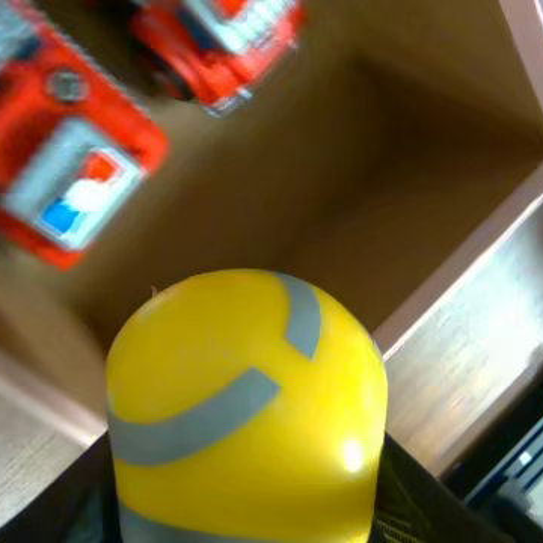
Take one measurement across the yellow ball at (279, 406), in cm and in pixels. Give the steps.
Actual size ≈ 4.5 cm
Edges: (109, 406), (385, 406)
Size in the image = 385 - 109 = 276 px
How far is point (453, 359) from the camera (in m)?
0.333
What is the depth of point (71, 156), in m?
0.131
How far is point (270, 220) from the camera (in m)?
0.247
